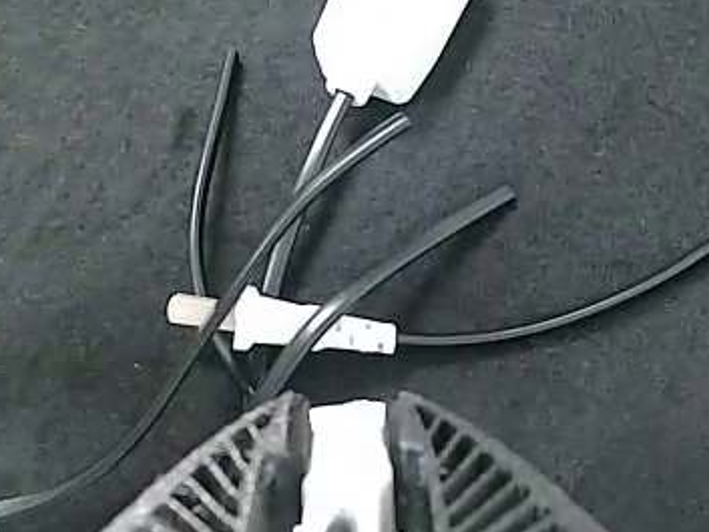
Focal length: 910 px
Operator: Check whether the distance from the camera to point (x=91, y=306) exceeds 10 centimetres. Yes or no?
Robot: Yes
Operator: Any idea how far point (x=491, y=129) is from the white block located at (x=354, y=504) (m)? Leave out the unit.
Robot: 0.146
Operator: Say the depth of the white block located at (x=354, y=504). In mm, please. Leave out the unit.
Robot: 120
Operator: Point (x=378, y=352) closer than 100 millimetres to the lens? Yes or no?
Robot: No
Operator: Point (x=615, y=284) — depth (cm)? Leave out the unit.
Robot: 22.2
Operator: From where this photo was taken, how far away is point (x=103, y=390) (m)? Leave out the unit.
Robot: 0.228
